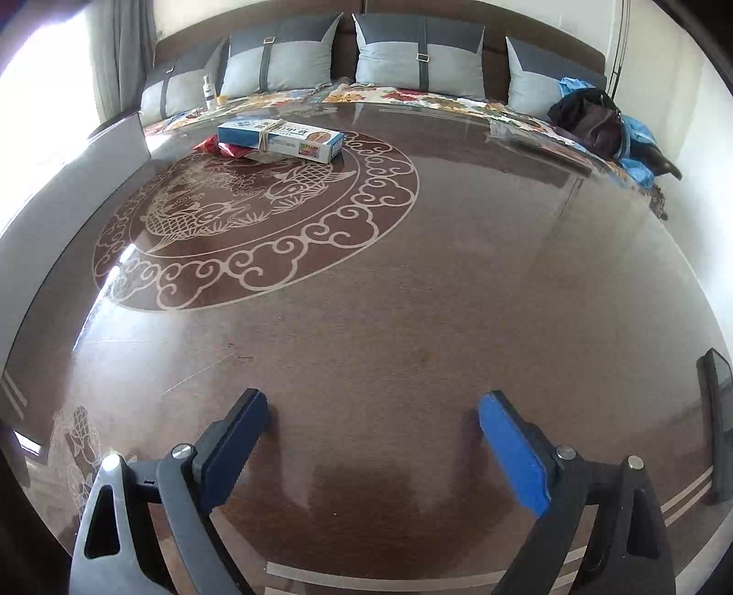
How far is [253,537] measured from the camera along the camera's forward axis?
8.2 cm

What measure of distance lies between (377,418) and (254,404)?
0.171 ft

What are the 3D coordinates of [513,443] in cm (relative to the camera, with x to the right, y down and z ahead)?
(4.9, 4.4, 8.0)

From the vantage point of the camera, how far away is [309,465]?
0.339 feet

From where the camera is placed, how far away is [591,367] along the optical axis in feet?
0.425

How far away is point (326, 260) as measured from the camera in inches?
6.72

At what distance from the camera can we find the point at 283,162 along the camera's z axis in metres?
0.259

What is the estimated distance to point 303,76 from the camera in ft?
2.780

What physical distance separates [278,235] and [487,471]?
7.43 inches

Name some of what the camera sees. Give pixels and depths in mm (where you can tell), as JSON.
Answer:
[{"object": "box wall", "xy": [54, 192]}, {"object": "carton", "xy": [279, 137], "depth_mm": 236}, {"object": "red packet", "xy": [222, 148], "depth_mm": 255}, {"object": "small bottle", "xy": [209, 92]}]

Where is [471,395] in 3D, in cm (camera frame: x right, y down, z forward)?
(4.7, 3.8, 12.3)

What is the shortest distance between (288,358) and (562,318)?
0.164 m

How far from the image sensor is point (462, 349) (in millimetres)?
137

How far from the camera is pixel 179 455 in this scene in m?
0.064

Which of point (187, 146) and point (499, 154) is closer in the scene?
point (499, 154)

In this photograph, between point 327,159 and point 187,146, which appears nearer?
point 327,159

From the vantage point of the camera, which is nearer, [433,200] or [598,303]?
[598,303]

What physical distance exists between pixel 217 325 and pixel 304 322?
0.051 m
